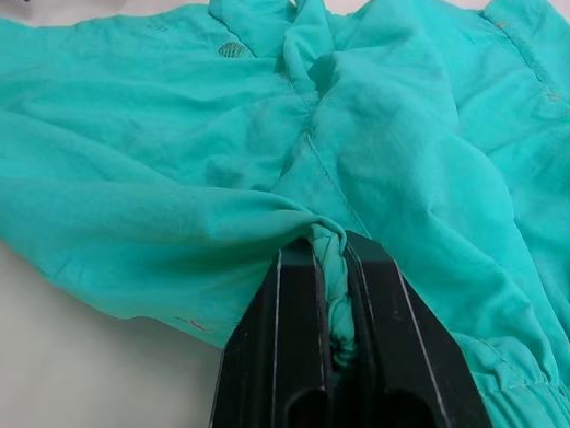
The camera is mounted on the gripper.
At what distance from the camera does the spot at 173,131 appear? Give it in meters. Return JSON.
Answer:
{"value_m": 0.204}
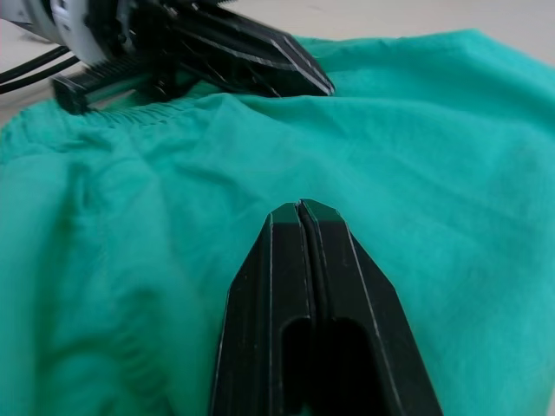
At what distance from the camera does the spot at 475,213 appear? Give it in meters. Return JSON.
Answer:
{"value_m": 0.100}
